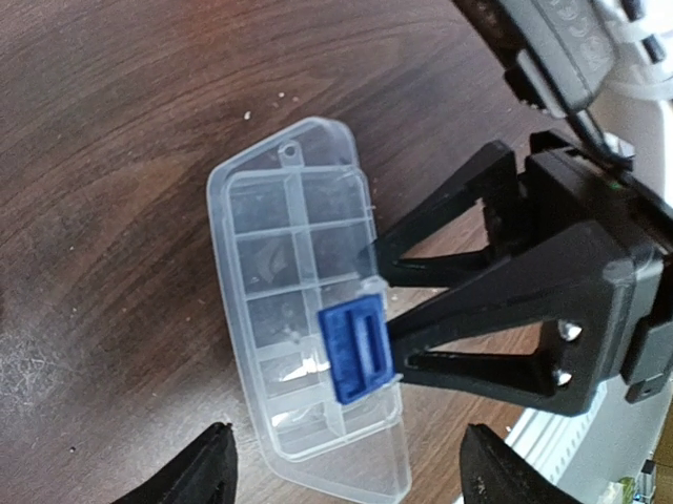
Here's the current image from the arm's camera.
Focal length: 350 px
i need the depth for the surface at (x=121, y=272)
A) 0.082 m
B) 0.127 m
C) 0.052 m
B) 0.127 m
Guess how far the surface at (x=130, y=92) is from the lens.
A) 0.068 m
B) 0.129 m
B) 0.129 m
So how far away from us is the surface at (x=260, y=427) in this picture?
A) 0.150 m
B) 0.321 m
C) 0.070 m
A) 0.150 m
Tell me which of the surface at (x=43, y=224) and the surface at (x=333, y=76) is more distant from the lens.
A) the surface at (x=43, y=224)
B) the surface at (x=333, y=76)
B) the surface at (x=333, y=76)
Please tell me the depth of the surface at (x=159, y=441) as seen from the camera.
A) 0.193 m
B) 0.129 m
C) 0.086 m
B) 0.129 m
